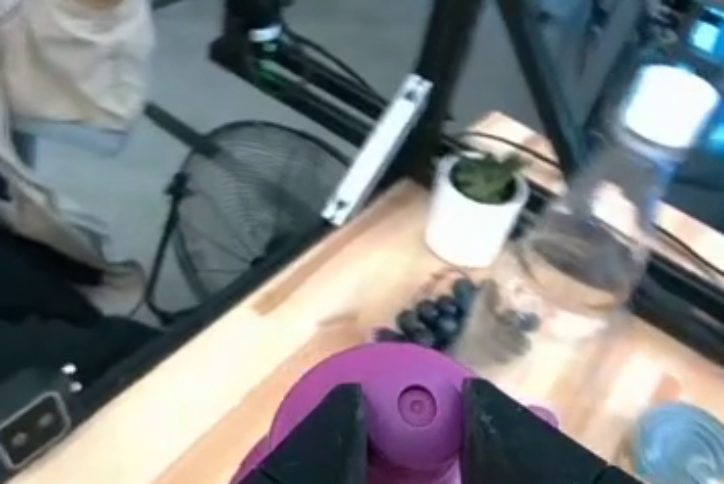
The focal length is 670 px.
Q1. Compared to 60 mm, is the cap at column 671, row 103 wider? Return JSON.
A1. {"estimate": false}

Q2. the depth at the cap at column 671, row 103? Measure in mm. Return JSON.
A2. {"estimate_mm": 278}

